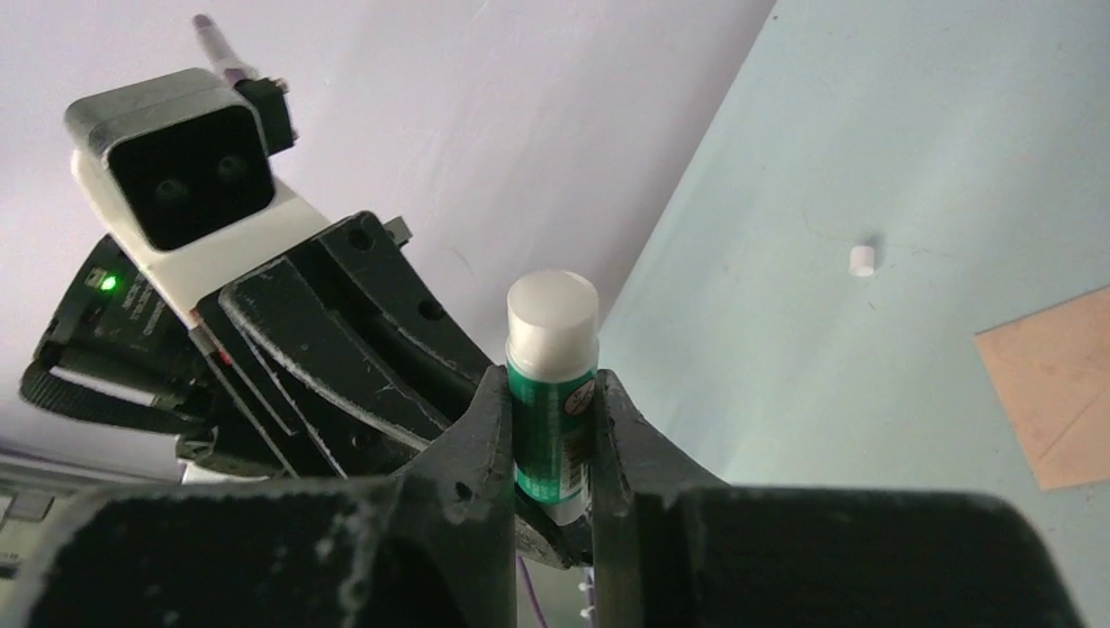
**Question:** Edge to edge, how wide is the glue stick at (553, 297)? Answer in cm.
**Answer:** 1.7 cm.

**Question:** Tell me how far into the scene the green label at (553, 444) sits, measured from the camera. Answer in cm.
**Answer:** 11.9 cm.

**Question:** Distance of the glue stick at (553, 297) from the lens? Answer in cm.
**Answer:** 10.4 cm.

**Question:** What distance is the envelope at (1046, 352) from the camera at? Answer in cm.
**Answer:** 36.5 cm.

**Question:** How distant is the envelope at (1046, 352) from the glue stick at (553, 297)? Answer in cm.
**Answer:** 41.5 cm.

